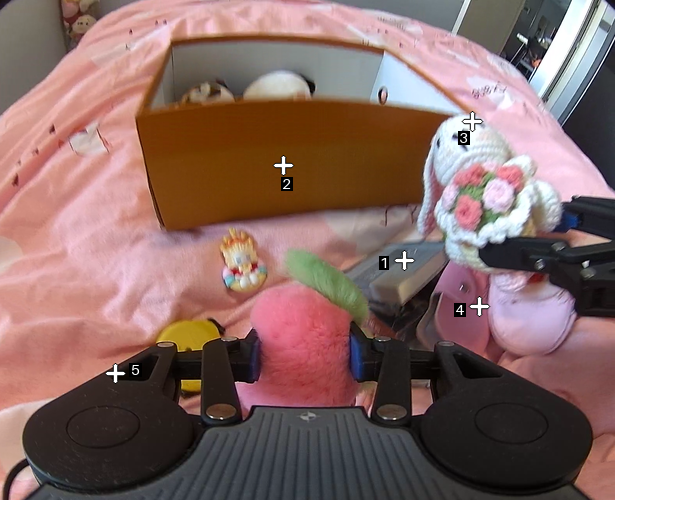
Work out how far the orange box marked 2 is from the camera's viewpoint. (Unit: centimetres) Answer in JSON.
{"result_cm": 21.4}

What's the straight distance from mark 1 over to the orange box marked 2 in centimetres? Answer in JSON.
{"result_cm": 13.1}

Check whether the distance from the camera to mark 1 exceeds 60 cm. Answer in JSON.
{"result": false}

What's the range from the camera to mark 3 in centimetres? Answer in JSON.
{"result_cm": 16.1}

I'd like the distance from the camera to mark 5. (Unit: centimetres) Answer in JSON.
{"result_cm": 6.6}

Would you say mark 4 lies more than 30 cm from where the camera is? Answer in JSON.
{"result": false}

